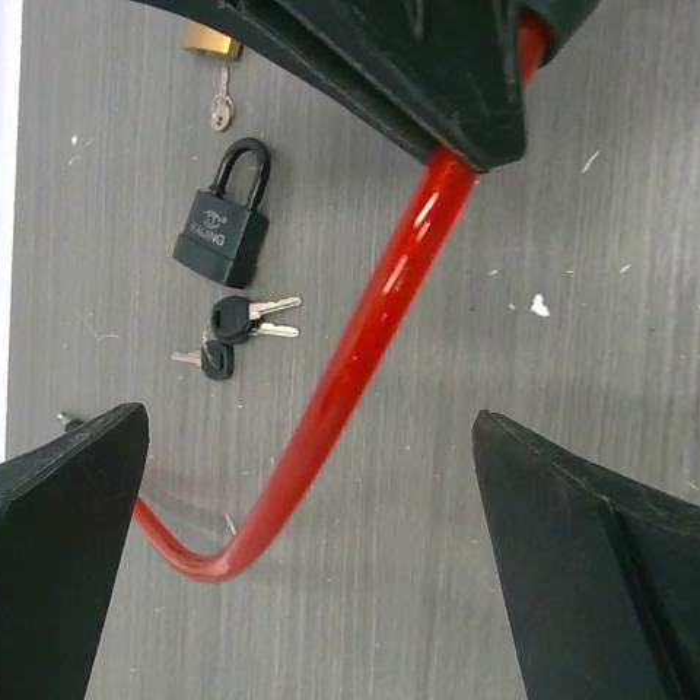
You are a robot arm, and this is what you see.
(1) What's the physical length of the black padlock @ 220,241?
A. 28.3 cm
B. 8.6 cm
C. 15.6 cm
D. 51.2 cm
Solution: B.
